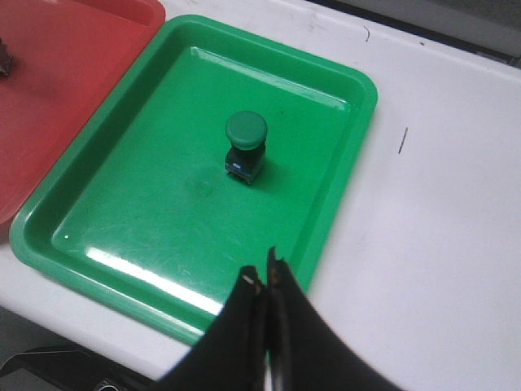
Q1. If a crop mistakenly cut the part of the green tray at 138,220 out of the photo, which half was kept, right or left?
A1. Right

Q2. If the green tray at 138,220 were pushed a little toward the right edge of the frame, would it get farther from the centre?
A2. No

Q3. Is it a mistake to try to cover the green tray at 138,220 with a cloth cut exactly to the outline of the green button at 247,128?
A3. Yes

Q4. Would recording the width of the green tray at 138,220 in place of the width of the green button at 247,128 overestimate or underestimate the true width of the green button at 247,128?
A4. Overestimate

